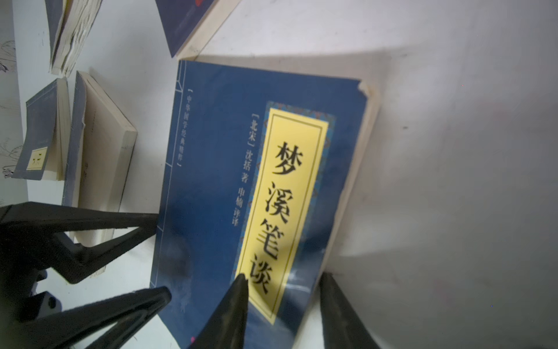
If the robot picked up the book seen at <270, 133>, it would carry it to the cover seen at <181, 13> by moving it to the left in the frame.
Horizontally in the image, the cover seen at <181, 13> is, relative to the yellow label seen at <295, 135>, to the left.
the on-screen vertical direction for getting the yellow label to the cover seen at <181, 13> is up
